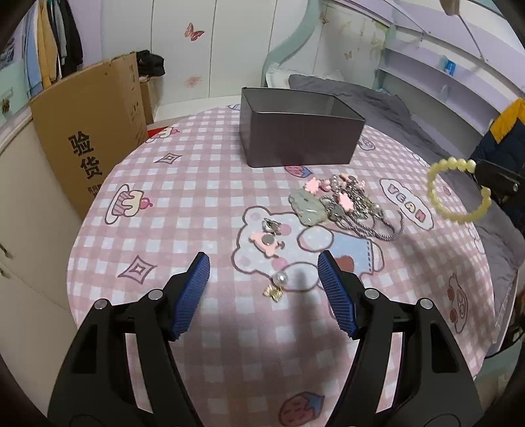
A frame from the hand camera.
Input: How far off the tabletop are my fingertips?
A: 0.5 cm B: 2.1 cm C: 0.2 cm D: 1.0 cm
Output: B
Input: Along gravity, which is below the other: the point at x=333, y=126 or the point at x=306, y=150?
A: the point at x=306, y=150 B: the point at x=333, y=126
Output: A
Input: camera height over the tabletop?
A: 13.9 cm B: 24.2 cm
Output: A
